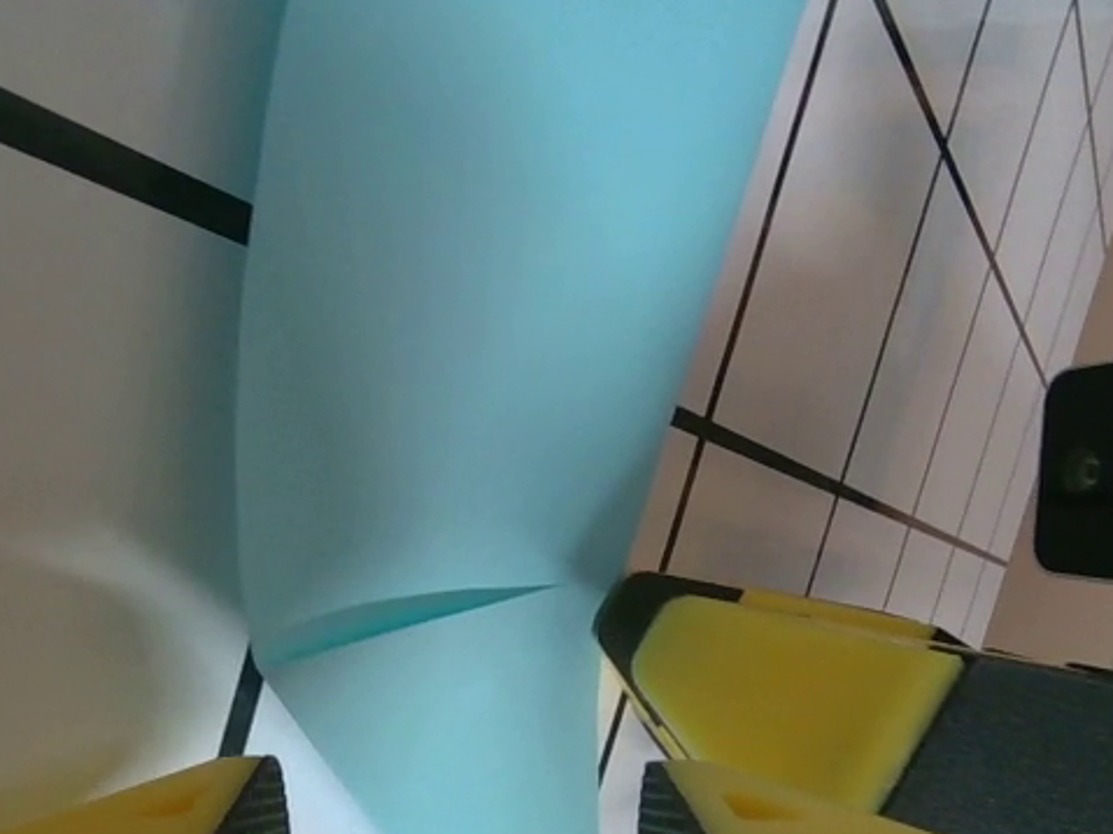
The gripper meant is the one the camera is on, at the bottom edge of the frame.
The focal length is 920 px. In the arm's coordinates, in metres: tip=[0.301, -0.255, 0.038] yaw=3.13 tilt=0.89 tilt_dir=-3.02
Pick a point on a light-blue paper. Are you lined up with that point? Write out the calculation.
Light-blue paper: at (525, 87)
Spot straight below the gripper: (283, 697)
Gap right in the picture ≈ 0.041 m
Gap up in the picture ≈ 0.068 m
Picture right, in the arm's axes = (cos(yaw), sin(yaw)) = (cos(3.13), sin(3.13)) = (-1.000, 0.012)
Picture up, in the arm's axes = (-sin(yaw), cos(yaw)) = (-0.012, -1.000)
Move = gap right * picture right + gap up * picture up = 0.041 * (-1.000, 0.012) + 0.068 * (-0.012, -1.000) = (-0.042, -0.068) m
New position = tip + move = (0.301, -0.255) + (-0.042, -0.068) = (0.259, -0.323) m
Distance to move = sqrt((-0.042)^2 + (-0.068)^2) = 0.080 m
Lined up (within 0.02 m)? 0.080 >= 0.02, so no
